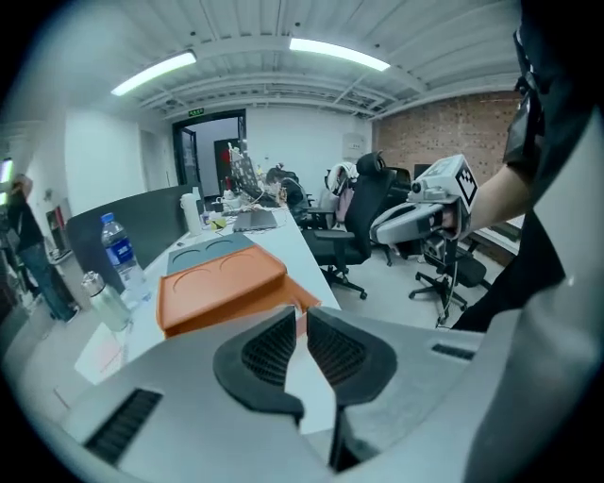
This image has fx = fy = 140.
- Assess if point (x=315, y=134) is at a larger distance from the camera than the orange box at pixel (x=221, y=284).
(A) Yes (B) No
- A
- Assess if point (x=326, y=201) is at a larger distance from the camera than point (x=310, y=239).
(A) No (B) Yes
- B
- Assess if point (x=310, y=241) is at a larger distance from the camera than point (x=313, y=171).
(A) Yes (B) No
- B
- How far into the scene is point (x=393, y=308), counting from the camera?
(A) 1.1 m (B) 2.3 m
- A
